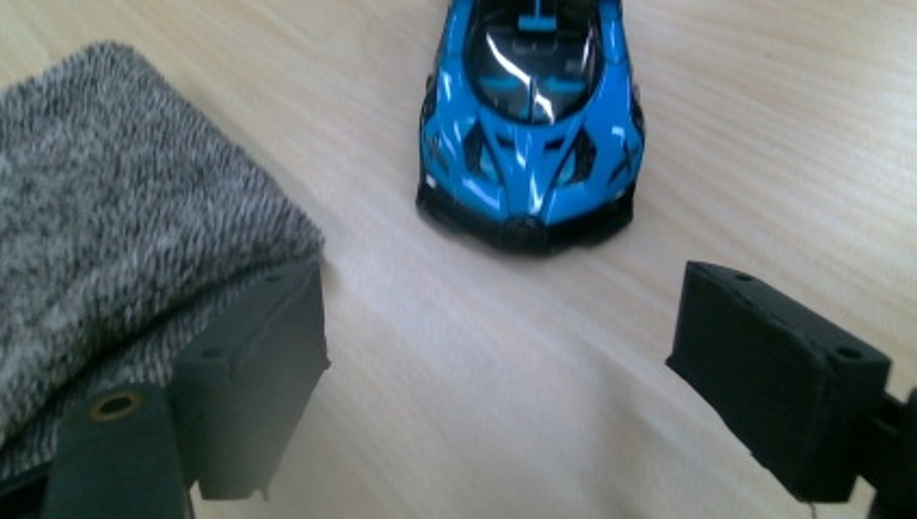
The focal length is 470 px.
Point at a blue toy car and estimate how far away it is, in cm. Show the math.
Position in the image: (533, 115)
Edges: (420, 125), (643, 125)
Apparent size = 643 - 420 = 223 px
Real size: about 6.8 cm
Depth = focal length * real size / apparent size = 470 * 6.8 / 223 = 14.3 cm
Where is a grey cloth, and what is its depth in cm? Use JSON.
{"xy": [148, 221], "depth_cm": 12.7}
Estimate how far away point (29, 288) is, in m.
0.116
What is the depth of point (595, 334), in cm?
13.3
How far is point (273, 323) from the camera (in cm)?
7.4
